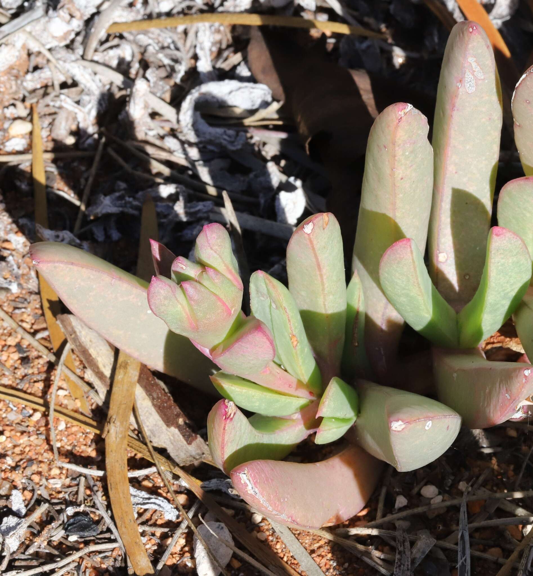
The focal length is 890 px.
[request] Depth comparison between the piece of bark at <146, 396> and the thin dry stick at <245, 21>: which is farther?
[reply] thin dry stick
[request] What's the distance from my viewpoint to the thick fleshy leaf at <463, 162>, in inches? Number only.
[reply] 6.8
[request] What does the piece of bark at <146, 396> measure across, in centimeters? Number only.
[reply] 1.0
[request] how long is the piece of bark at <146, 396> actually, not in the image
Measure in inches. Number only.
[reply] 1.7
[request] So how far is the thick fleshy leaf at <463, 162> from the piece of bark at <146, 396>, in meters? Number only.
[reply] 0.080
